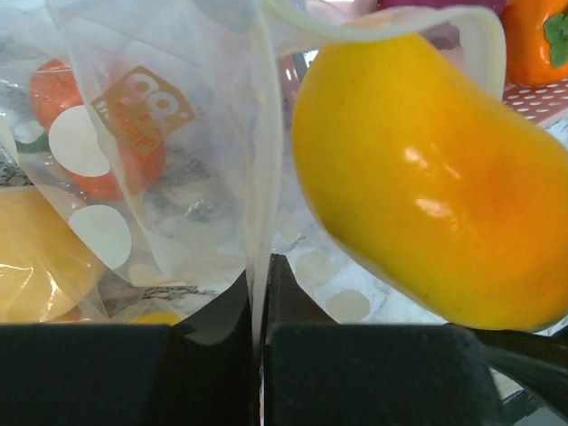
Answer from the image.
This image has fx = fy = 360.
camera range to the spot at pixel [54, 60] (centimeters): 21
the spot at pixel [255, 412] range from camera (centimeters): 8
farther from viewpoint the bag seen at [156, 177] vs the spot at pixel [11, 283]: bag seen at [156, 177]
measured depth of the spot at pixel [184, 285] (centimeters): 28
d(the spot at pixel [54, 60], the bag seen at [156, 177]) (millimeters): 90
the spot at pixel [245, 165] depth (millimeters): 267
